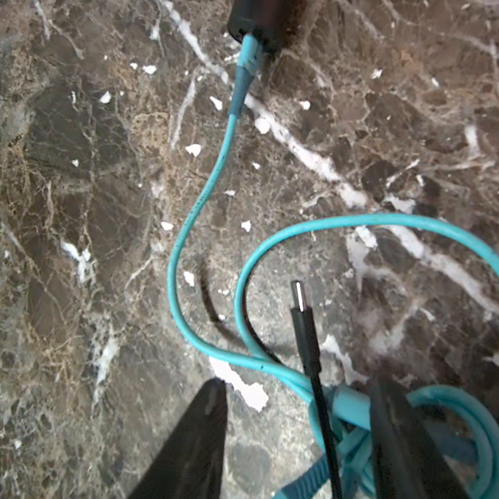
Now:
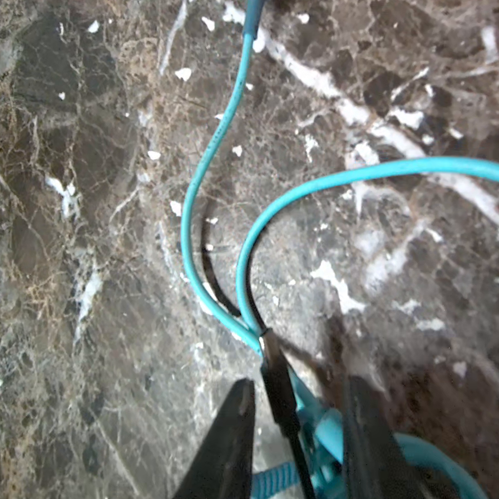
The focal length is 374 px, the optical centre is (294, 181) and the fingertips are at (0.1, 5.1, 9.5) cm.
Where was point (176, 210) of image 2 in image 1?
[189, 280]
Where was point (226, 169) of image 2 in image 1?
[236, 243]
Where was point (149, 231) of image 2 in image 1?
[164, 299]
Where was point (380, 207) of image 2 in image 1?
[379, 286]
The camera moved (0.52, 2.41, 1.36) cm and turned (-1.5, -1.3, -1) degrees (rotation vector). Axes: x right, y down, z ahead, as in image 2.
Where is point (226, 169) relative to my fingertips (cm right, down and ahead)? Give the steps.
Match in image 1: (236, 243)
Lens distortion: small, but non-square pixels can throw off triangulation
Depth by eye ≈ 14.4 cm
Right of the camera = (x - centre x) × depth / focal length = (226 - 294) × 14.4 / 374 = -2.6 cm
Down from the camera = (y - centre y) × depth / focal length = (169 - 181) × 14.4 / 374 = -0.5 cm
Offset = (right, down, depth) - fingertips = (-2.6, -0.5, 14.4) - (0.1, 5.1, 9.5) = (-2.7, -5.6, 4.9) cm
Between the fingers? no
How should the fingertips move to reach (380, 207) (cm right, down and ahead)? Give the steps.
Match in image 1: (379, 286)
Lens distortion: small, but non-square pixels can throw off triangulation
Depth by eye ≈ 11.9 cm
Right of the camera = (x - centre x) × depth / focal length = (380 - 294) × 11.9 / 374 = 2.7 cm
Down from the camera = (y - centre y) × depth / focal length = (207 - 181) × 11.9 / 374 = 0.8 cm
Offset = (right, down, depth) - fingertips = (2.7, 0.8, 11.9) - (0.1, 5.1, 9.5) = (2.6, -4.3, 2.4) cm
Between the fingers? no
